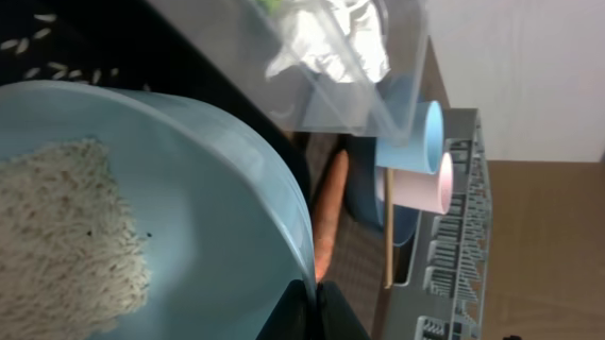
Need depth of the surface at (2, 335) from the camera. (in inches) 4.9 inches.
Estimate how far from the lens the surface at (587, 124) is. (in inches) 31.4 inches.
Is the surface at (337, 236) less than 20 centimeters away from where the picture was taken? Nope.
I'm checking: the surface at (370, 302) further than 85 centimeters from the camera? Nope.
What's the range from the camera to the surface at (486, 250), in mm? 888 millimeters.
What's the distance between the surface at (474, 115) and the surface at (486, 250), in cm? 48.1 centimeters.
